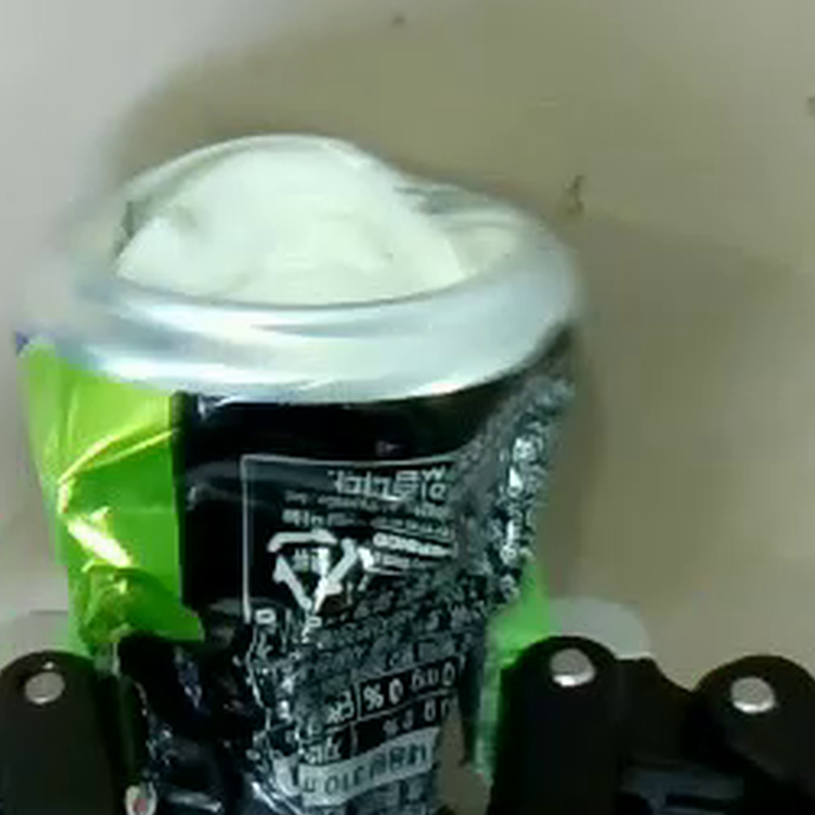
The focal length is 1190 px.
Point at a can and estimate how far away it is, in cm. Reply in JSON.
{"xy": [293, 488], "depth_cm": 10.9}
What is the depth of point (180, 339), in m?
0.108
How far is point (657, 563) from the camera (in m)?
0.162
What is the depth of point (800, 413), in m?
0.153
